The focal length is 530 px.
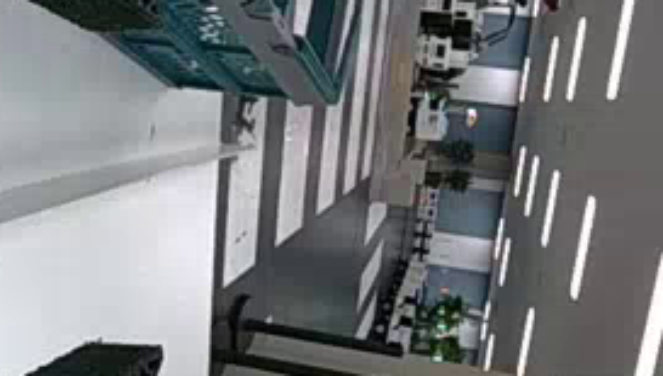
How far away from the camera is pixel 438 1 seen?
861.6 centimetres

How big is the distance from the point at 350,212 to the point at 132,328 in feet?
16.75

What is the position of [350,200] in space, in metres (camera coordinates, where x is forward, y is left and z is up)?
(5.494, -0.212, -0.126)

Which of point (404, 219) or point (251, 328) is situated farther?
point (404, 219)

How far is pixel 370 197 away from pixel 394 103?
132.7cm

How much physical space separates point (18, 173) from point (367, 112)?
219.53 inches

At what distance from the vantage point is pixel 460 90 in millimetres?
13465

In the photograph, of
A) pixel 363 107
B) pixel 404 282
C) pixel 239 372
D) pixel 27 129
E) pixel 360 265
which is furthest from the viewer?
pixel 404 282

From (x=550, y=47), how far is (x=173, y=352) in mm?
11349

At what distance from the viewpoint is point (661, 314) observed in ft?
12.14

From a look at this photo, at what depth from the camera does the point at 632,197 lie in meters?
4.73

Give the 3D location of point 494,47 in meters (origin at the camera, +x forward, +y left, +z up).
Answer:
(13.072, -4.127, 3.568)

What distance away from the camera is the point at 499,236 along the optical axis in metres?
13.45

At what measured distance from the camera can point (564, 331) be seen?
6.36m

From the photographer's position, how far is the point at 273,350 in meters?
3.12

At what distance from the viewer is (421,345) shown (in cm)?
1021.2

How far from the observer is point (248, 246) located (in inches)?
112.38

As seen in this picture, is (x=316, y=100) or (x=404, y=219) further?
(x=404, y=219)

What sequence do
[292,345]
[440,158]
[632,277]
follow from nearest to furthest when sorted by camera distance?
[292,345] → [632,277] → [440,158]

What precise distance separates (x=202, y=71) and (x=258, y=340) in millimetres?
2908

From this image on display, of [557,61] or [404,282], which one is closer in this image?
[557,61]

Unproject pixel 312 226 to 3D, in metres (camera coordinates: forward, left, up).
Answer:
(4.150, 0.144, -0.304)

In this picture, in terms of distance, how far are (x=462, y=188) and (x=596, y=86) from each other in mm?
6993
